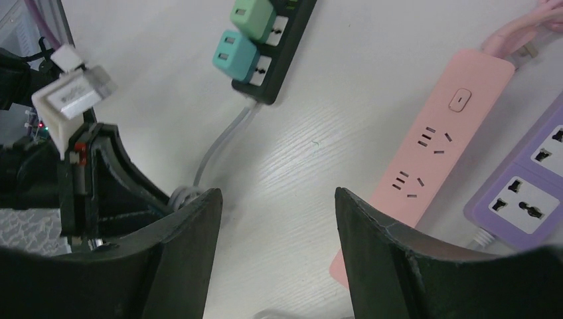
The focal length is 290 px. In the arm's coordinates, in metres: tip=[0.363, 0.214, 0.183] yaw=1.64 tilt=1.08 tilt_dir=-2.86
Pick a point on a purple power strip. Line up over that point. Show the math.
Purple power strip: pixel (514, 206)
Spot straight below the gripper: (337, 198)
Error right in the picture ~ 0.146 m
Error up in the picture ~ -0.007 m
Picture right, in the arm's axes = (cos(yaw), sin(yaw)) = (cos(1.64), sin(1.64)) = (-0.069, 0.998)
Picture up, in the arm's axes = (-sin(yaw), cos(yaw)) = (-0.998, -0.069)
Move = error right * picture right + error up * picture up = 0.146 * (-0.069, 0.998) + (-0.007) * (-0.998, -0.069) = (-0.003, 0.146) m
Goal = tip + move = (0.363, 0.214) + (-0.003, 0.146) = (0.360, 0.360) m
Distance to move = sqrt((-0.003)**2 + 0.146**2) = 0.146 m
Lined up before the move (within 0.02 m)? 0.146 >= 0.02, so no
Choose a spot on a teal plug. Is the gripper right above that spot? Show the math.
Teal plug: pixel (237, 54)
Spot straight below the gripper: (337, 198)
Error right in the picture ~ -0.088 m
Error up in the picture ~ 0.147 m
Picture right, in the arm's axes = (cos(yaw), sin(yaw)) = (cos(1.64), sin(1.64)) = (-0.069, 0.998)
Picture up, in the arm's axes = (-sin(yaw), cos(yaw)) = (-0.998, -0.069)
Move = error right * picture right + error up * picture up = -0.088 * (-0.069, 0.998) + 0.147 * (-0.998, -0.069) = (-0.141, -0.098) m
Goal = tip + move = (0.363, 0.214) + (-0.141, -0.098) = (0.222, 0.116) m
Distance to move = sqrt((-0.141)**2 + (-0.098)**2) = 0.172 m
Lined up (within 0.02 m)? 0.172 >= 0.02, so no
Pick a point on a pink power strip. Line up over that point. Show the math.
Pink power strip: pixel (477, 74)
Spot straight below the gripper: (337, 198)
Error right in the picture ~ 0.123 m
Error up in the picture ~ 0.094 m
Picture right, in the arm's axes = (cos(yaw), sin(yaw)) = (cos(1.64), sin(1.64)) = (-0.069, 0.998)
Picture up, in the arm's axes = (-sin(yaw), cos(yaw)) = (-0.998, -0.069)
Move = error right * picture right + error up * picture up = 0.123 * (-0.069, 0.998) + 0.094 * (-0.998, -0.069) = (-0.102, 0.116) m
Goal = tip + move = (0.363, 0.214) + (-0.102, 0.116) = (0.261, 0.330) m
Distance to move = sqrt((-0.102)**2 + 0.116**2) = 0.154 m
Lined up before the move (within 0.02 m)? 0.154 >= 0.02, so no
